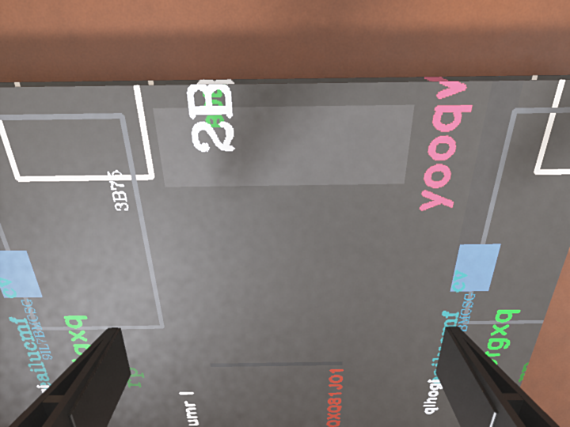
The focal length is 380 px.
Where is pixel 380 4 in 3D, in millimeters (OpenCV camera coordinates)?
(30, -66, 119)

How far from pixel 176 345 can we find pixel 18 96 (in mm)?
107

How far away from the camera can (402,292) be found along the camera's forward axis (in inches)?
5.83

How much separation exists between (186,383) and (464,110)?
15.5 centimetres

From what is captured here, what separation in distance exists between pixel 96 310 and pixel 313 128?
111mm

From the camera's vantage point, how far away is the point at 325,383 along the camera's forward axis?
169 mm

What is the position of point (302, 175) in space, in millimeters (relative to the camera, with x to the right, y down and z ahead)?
(6, -13, 127)

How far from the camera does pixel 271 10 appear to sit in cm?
12.0

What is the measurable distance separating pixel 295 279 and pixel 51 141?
0.095 metres

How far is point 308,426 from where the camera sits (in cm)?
18.1

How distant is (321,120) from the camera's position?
120 millimetres

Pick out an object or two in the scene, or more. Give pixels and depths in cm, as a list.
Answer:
- book (279,240): 13.8 cm

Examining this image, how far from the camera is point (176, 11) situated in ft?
0.392

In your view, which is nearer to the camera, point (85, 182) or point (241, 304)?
point (85, 182)

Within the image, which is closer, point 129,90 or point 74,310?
point 129,90

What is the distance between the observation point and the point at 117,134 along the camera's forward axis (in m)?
0.121

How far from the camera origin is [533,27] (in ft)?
0.401
